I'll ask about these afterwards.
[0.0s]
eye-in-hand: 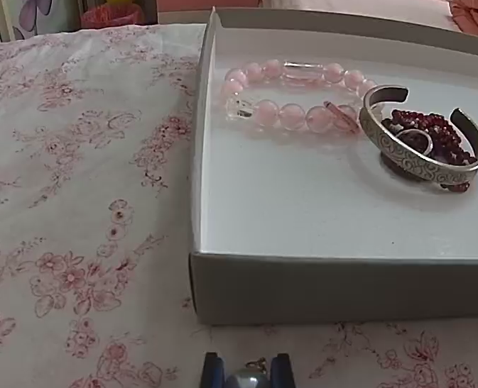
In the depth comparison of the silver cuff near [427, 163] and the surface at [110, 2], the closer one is the silver cuff near [427, 163].
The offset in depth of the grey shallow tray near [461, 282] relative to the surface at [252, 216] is -0.051 meters.
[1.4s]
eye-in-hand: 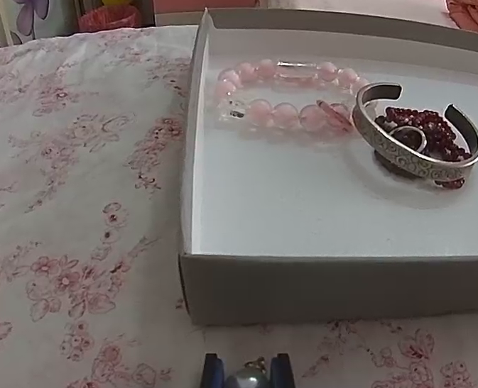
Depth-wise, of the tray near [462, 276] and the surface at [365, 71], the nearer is the tray near [462, 276].
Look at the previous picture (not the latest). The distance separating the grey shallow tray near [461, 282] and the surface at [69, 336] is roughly 0.126 meters.
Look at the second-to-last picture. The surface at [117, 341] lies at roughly 0.129 meters from the camera.
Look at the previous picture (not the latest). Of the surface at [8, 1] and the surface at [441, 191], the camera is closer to the surface at [441, 191].
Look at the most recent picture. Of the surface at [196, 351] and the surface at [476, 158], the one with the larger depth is the surface at [476, 158].
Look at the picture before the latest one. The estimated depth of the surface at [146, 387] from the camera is 0.118 meters.
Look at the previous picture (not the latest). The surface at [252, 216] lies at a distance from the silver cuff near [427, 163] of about 0.079 meters.
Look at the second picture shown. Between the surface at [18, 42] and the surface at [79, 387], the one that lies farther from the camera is the surface at [18, 42].
